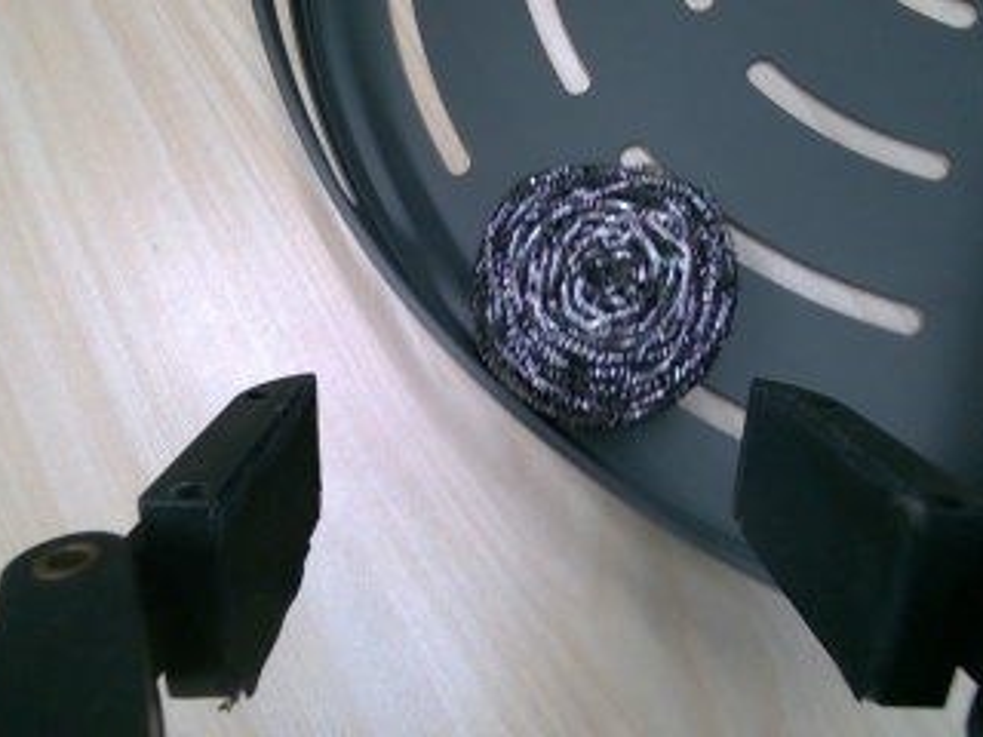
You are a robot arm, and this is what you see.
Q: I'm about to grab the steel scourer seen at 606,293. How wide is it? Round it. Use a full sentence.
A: To grasp the steel scourer seen at 606,293, the gripper must open about 6 centimeters.
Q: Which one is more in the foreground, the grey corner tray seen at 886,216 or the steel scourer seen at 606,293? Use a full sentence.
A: Looking at the grey corner tray seen at 886,216 and the steel scourer seen at 606,293, the camera sits closer to the steel scourer.
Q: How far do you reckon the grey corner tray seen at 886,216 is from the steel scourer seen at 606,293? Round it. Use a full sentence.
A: The straight-line distance between the grey corner tray seen at 886,216 and the steel scourer seen at 606,293 is 9 centimeters.
